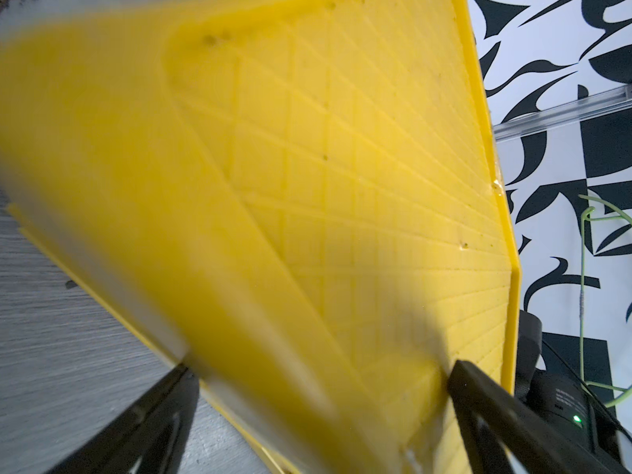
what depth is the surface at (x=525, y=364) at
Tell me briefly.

0.242m, roughly.

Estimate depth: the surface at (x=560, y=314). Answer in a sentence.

It's roughly 0.610m from the lens.

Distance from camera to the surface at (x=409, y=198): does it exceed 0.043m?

yes

